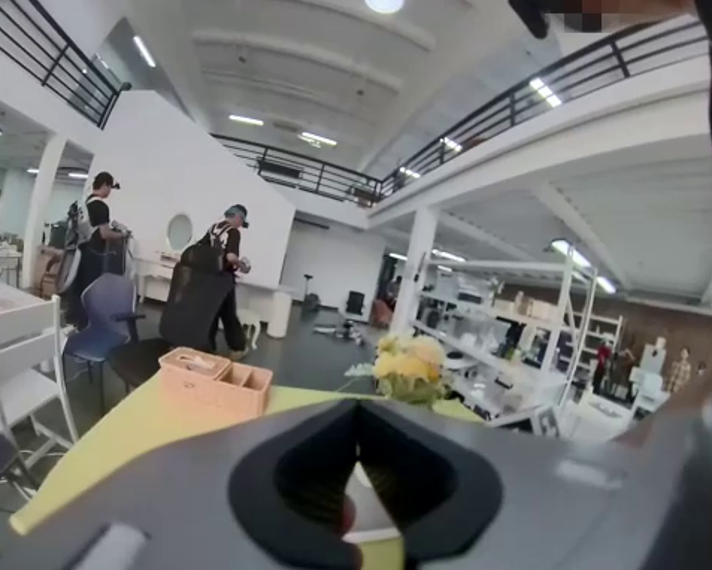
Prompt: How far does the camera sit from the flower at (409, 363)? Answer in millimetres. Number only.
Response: 392

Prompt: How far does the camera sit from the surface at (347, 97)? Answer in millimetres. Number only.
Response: 4816

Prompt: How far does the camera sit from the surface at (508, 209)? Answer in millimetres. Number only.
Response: 3186

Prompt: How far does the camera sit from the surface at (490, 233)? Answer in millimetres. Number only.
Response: 4166

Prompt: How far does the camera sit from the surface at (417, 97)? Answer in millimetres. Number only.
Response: 3963

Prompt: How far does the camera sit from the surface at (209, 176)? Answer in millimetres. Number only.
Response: 2899

